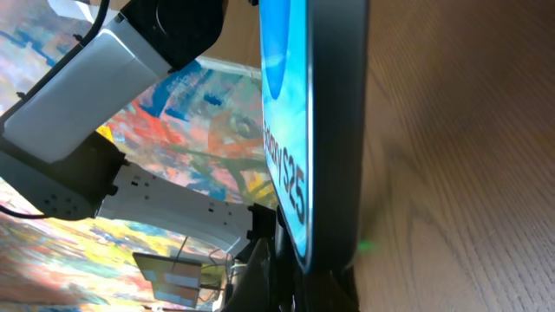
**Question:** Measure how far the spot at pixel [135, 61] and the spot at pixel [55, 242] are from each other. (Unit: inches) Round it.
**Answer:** 97 inches.

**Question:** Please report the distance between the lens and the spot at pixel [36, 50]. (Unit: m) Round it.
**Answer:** 0.85 meters.

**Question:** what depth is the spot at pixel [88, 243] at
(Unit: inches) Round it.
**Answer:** 80 inches.

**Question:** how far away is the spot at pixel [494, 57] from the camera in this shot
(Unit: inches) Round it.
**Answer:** 10 inches.

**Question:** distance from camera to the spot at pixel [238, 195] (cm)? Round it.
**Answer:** 140 centimeters.

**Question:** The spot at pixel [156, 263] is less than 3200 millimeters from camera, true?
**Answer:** Yes.

